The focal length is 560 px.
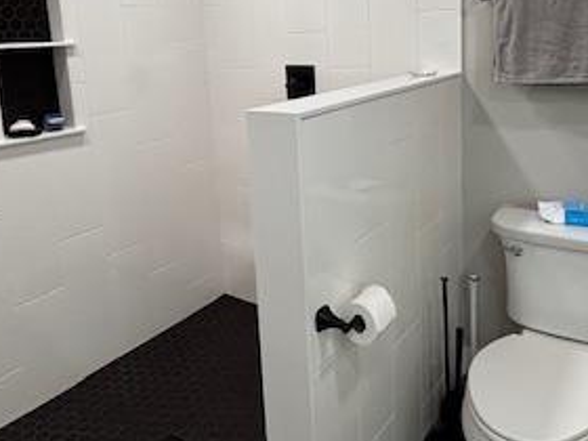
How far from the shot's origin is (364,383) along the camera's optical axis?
160 centimetres

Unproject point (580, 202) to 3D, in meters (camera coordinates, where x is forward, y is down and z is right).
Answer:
(1.80, -0.07, 0.93)

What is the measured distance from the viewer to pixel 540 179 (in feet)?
6.14

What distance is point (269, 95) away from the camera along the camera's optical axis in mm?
2440

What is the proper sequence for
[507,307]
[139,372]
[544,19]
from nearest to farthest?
[544,19] → [507,307] → [139,372]

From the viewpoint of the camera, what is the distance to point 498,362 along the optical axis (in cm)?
164

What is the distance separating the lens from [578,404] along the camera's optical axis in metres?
1.46

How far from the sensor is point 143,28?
2.27m

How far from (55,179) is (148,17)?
2.54 feet

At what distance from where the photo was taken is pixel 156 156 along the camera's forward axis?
2.48 meters

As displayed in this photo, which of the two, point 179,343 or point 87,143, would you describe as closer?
point 87,143

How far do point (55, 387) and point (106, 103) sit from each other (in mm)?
1101

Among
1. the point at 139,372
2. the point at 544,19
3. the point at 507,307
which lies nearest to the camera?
the point at 544,19

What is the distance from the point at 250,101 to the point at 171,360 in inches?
45.7

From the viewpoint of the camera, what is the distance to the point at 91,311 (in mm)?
2346

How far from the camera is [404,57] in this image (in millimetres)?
2001

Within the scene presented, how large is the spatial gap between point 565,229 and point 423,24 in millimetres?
843

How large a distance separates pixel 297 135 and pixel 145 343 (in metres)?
1.73

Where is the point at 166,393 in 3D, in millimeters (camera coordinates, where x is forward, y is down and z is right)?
(2283, 628, -481)

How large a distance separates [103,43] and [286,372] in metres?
1.48

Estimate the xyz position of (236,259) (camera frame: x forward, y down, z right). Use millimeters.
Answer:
(2872, 165, -287)

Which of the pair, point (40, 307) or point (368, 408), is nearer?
point (368, 408)

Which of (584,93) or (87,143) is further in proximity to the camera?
(87,143)
